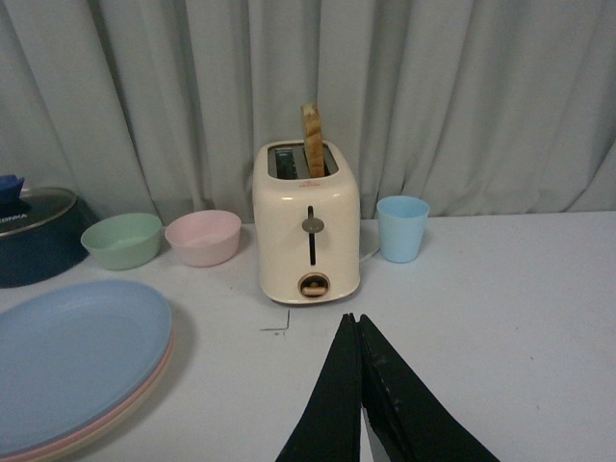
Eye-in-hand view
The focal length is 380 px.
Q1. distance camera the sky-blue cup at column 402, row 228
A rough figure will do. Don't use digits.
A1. fifty-two centimetres

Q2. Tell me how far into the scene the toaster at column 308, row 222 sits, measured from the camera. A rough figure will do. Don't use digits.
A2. forty-one centimetres

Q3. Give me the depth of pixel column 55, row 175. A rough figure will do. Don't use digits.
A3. fifty-nine centimetres

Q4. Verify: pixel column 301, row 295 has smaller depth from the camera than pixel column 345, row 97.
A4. yes

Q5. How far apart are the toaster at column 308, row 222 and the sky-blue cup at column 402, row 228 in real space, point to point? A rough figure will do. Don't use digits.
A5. seventeen centimetres

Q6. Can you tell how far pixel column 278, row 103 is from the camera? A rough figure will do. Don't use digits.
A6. fifty-five centimetres

